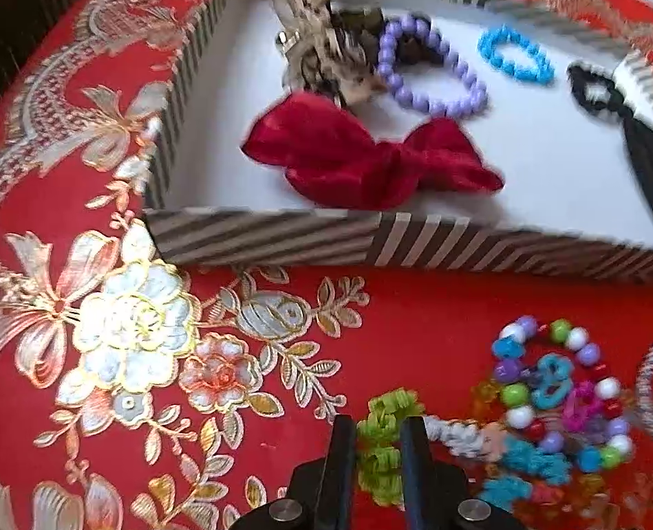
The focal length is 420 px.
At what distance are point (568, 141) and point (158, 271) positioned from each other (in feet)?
0.775

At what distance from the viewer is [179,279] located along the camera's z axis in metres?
0.159

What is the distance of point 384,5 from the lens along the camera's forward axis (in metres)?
0.269

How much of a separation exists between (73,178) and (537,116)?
260mm

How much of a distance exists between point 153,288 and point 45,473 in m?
0.084

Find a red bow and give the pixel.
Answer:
(374, 156)

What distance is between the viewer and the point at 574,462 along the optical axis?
130 millimetres

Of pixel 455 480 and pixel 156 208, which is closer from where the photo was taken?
pixel 455 480

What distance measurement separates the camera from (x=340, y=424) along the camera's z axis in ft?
0.364

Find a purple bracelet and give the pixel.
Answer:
[429,67]

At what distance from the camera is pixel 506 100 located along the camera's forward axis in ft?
0.767

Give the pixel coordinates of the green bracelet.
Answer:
[389, 410]

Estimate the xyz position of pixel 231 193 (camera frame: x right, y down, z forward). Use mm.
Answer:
(-40, -31, 175)

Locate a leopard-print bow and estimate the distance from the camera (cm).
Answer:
(326, 25), 21.9 cm

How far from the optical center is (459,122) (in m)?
0.215

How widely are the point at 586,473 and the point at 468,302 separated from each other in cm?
8.8

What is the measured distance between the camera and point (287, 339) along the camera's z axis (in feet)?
0.496

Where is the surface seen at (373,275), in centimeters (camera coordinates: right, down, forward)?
(1.8, 0.4, 16.6)

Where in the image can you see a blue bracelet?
(515, 53)

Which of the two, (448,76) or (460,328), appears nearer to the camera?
(460,328)

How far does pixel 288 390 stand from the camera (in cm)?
14.2

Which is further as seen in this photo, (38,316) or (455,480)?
(38,316)
